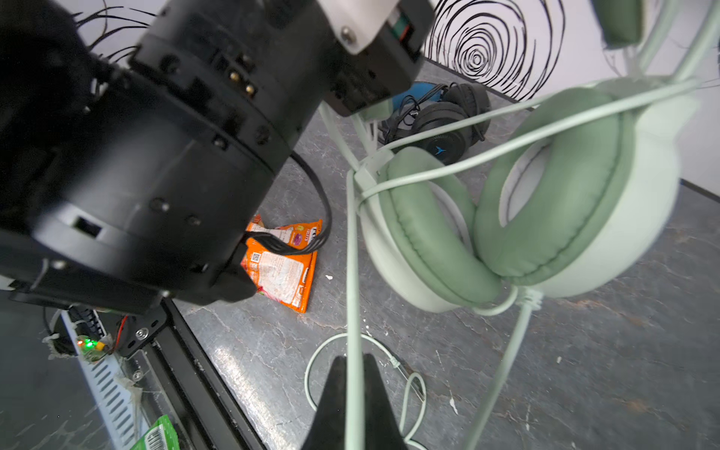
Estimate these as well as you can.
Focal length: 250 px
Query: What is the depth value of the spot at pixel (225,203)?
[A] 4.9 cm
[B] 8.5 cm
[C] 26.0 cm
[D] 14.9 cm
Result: B
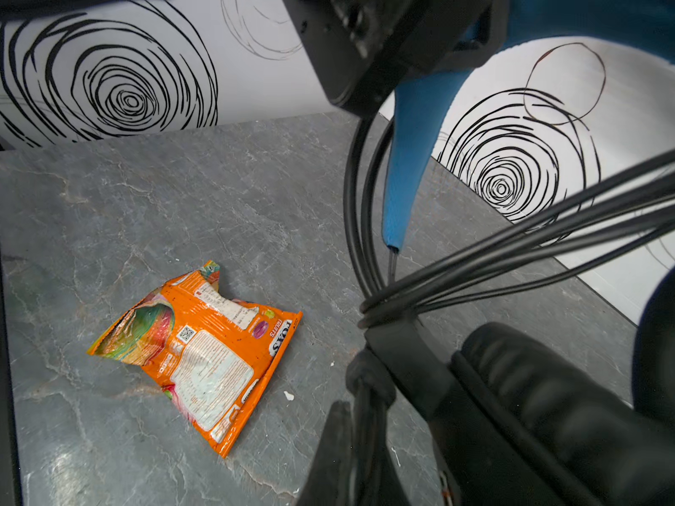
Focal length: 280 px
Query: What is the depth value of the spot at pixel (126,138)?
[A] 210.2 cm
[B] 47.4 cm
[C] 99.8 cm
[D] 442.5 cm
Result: B
